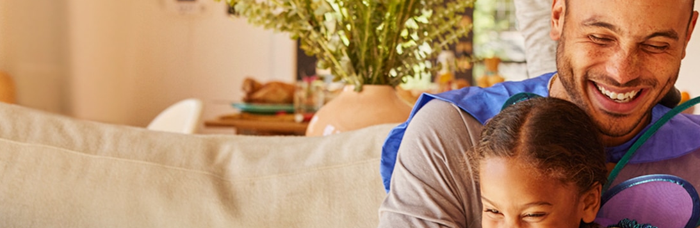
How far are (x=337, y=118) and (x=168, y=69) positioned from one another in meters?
4.65

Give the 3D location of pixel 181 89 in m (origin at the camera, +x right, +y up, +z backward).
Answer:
(-1.17, 0.17, -6.28)

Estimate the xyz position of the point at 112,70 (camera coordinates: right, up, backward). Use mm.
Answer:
(-1570, 290, -5959)

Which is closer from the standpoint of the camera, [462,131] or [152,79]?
[462,131]

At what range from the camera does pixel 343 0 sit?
1.72 meters

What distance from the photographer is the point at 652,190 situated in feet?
3.70

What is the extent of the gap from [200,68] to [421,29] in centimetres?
454

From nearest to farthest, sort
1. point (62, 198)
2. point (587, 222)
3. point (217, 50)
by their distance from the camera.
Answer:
point (587, 222) < point (62, 198) < point (217, 50)

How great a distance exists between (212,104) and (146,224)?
4.70 meters

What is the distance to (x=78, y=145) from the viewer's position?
1.59 metres

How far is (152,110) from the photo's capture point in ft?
20.7

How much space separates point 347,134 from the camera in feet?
5.33

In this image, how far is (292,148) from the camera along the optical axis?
162 cm

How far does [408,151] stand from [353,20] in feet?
2.00

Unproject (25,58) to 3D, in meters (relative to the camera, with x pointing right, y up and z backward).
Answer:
(-1.89, 0.32, -5.23)

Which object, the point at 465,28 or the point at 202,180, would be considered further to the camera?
the point at 465,28

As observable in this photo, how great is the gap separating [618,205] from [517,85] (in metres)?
0.22

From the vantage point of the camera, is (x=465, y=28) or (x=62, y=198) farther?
(x=465, y=28)

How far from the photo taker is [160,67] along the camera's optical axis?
625 cm

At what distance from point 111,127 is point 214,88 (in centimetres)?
462

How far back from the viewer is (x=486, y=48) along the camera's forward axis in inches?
249

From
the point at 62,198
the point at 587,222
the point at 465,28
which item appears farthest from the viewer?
the point at 465,28

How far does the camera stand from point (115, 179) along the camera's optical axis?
5.06ft
